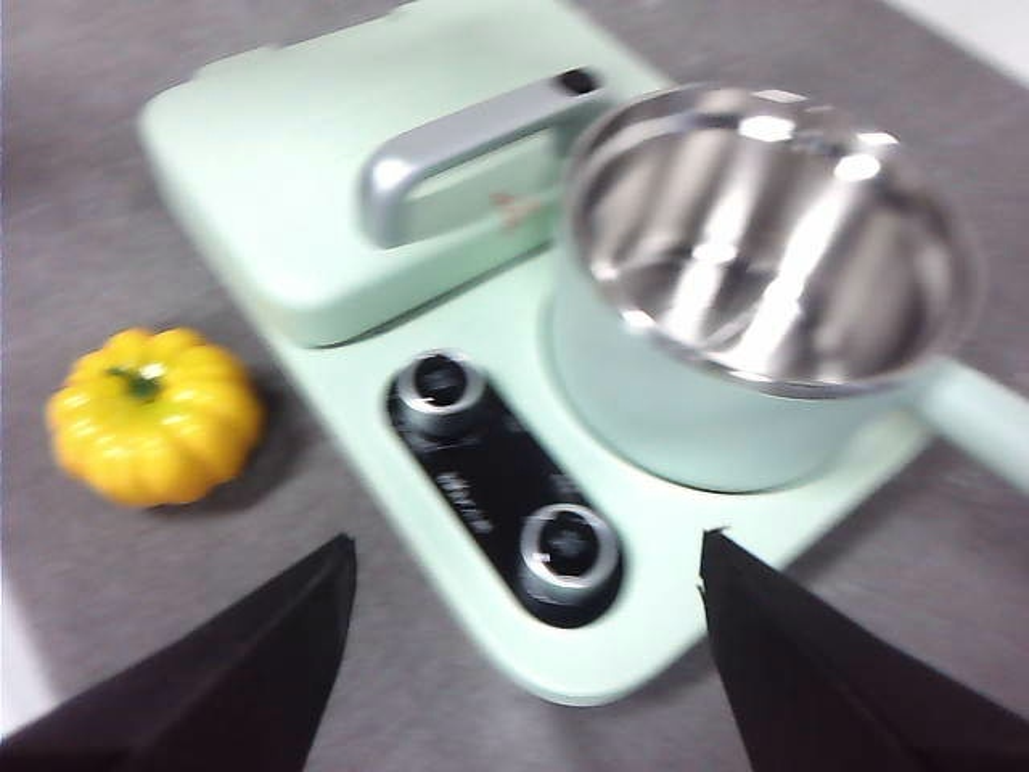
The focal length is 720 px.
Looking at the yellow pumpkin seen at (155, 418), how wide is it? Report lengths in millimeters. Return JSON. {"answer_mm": 83}
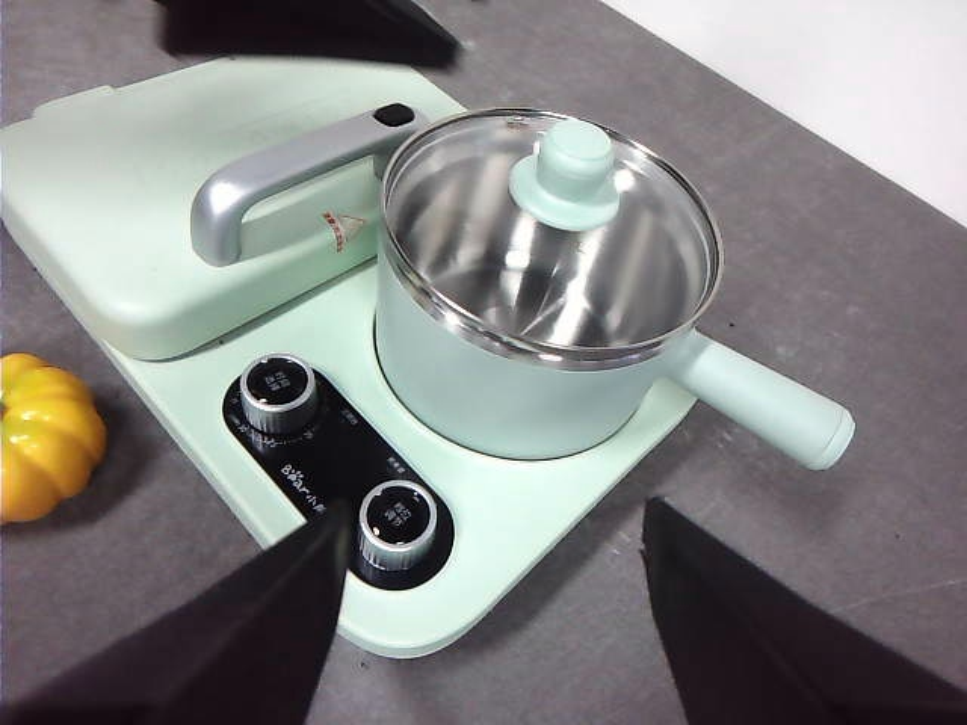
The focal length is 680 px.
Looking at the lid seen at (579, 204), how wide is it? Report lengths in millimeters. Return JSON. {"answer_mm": 103}
